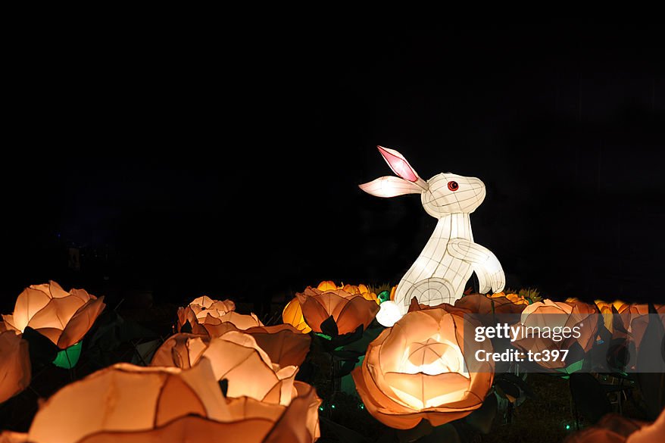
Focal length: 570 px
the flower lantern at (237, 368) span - 1.9 ft
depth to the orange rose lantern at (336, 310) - 12.1 ft
